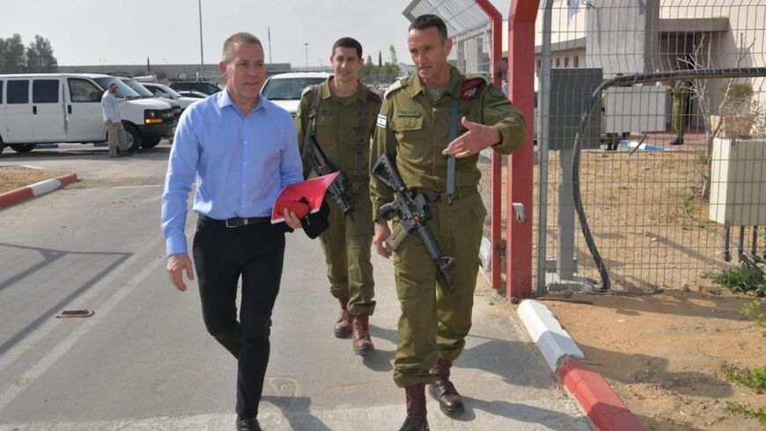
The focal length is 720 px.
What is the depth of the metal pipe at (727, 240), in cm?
627.7
